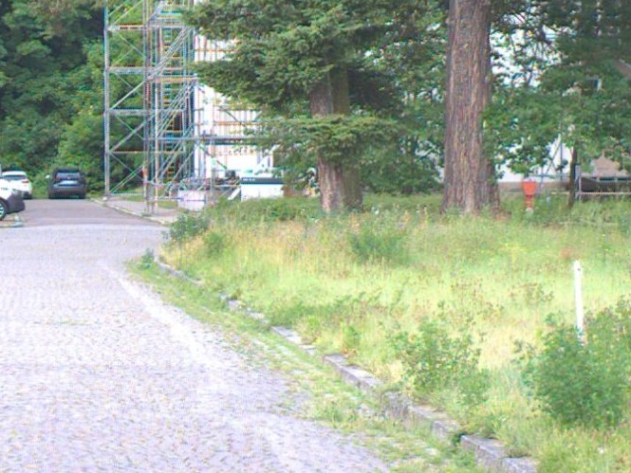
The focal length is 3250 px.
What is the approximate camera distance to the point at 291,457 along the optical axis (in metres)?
17.7

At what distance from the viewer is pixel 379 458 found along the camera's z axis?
17.9 m

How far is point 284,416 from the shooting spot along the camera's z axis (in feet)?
69.4

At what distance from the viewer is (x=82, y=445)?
59.0ft

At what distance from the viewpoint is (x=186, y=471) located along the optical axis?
652 inches

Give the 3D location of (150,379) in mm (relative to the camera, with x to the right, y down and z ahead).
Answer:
(-1218, 1050, 23974)

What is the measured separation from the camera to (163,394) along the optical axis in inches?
879

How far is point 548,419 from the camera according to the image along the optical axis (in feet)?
58.7

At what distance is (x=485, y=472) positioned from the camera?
56.8ft

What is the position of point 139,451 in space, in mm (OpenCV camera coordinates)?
(-956, 1163, 17681)

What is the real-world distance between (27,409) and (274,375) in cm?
448

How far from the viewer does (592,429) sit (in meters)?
16.8

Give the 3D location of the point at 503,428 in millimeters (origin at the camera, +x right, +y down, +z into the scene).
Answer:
(1043, 1063, 18165)
